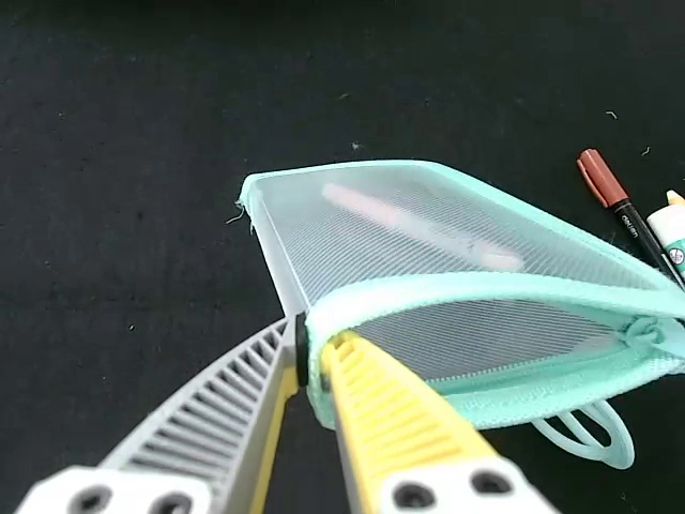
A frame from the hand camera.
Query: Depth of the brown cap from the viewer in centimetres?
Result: 28.9 centimetres
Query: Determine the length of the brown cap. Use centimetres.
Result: 3.7 centimetres
